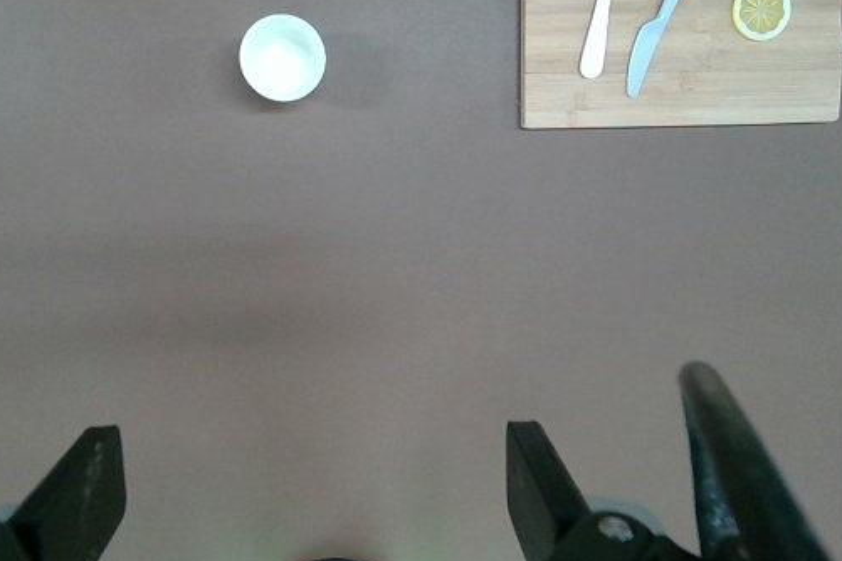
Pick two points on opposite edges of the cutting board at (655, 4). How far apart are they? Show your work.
Actual size ≈ 33.1 cm
Endpoints: (523, 6), (841, 2)
Size in the image = sqrt((841 - 523)^2 + (6 - 2)^2) = 318 px
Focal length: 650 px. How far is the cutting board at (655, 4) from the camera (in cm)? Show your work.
Distance = focal length * actual size / size in the image = 650 * 33.1 / 318 = 67.7 cm
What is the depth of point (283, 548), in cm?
72.6
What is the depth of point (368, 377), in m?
0.704
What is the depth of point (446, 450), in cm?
71.7
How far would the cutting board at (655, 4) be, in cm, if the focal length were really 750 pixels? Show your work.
Distance = focal length * actual size / size in the image = 750 * 33.1 / 318 = 78.1 cm
